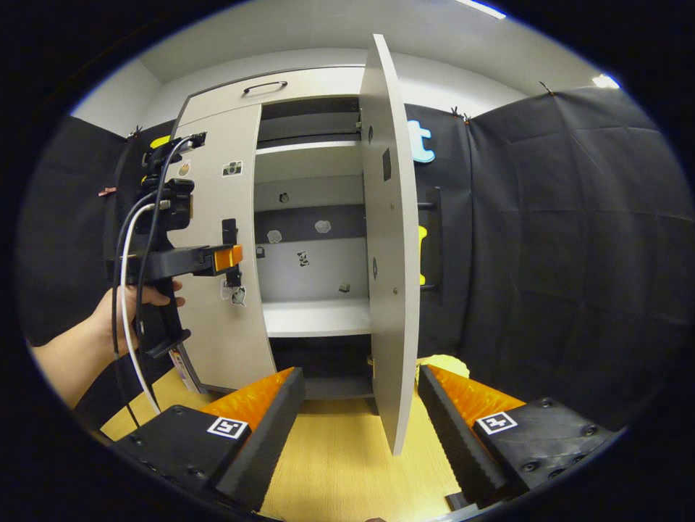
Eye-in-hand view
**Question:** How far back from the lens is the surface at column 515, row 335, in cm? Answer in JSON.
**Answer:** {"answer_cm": 80.0}

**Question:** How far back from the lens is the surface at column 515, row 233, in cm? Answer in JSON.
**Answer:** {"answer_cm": 81.2}

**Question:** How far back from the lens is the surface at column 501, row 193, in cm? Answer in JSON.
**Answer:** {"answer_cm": 85.6}

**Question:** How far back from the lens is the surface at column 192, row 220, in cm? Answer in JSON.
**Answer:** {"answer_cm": 42.8}

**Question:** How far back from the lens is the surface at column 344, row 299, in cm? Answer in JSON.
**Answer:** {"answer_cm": 70.9}

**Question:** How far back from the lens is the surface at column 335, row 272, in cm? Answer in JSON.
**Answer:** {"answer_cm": 73.6}

